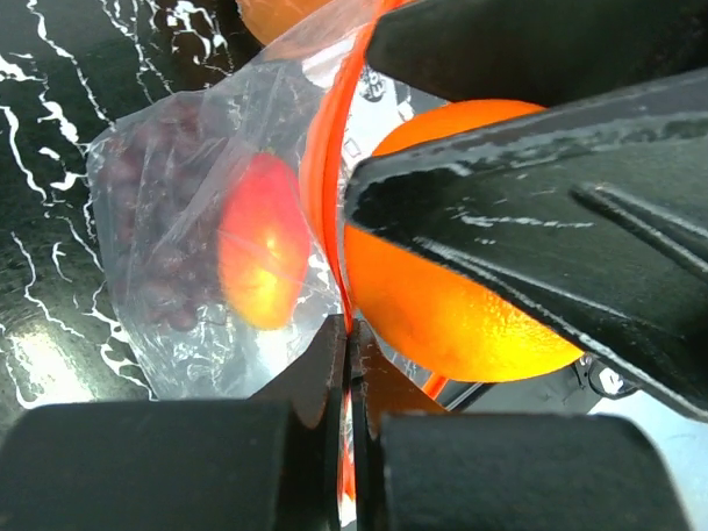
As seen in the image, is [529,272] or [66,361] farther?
[66,361]

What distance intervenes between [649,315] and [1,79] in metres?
0.37

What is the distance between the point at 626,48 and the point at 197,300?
30.4cm

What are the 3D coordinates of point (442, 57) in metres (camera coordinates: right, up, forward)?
(0.024, 0.056, 0.122)

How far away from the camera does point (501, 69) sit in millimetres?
122

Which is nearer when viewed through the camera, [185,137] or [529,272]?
[529,272]

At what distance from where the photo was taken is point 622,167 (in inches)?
2.40

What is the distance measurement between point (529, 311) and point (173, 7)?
35.8 cm

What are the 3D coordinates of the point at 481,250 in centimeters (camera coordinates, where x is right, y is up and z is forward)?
(2.2, 0.3, 7.8)

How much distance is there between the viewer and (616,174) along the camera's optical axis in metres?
0.06

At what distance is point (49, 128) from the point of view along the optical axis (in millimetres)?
300

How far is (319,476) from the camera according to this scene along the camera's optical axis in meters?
0.05

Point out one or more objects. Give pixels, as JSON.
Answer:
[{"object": "zipper", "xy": [321, 171]}]

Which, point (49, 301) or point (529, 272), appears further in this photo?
point (49, 301)

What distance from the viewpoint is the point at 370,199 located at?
74 mm

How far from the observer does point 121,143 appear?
1.045 ft

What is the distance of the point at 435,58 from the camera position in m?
0.12

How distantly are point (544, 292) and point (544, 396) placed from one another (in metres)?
0.50
